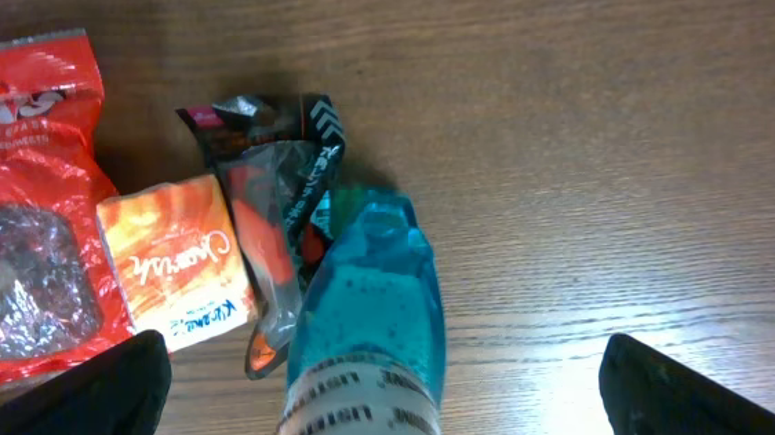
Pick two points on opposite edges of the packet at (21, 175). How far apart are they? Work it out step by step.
True size: about 15.9 cm
Opposite edges: (8, 43), (43, 374)
Apparent size = sqrt((43 - 8)^2 + (374 - 43)^2) = 333 px
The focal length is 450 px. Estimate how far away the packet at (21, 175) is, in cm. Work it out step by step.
Distance from the camera = focal length * true size / apparent size = 450 * 15.9 / 333 = 21.5 cm
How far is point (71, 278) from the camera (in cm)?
20.2
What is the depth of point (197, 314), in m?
0.205
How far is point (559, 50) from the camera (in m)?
0.225
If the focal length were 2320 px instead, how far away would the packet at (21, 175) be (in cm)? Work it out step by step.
Distance from the camera = focal length * true size / apparent size = 2320 * 15.9 / 333 = 110.8 cm
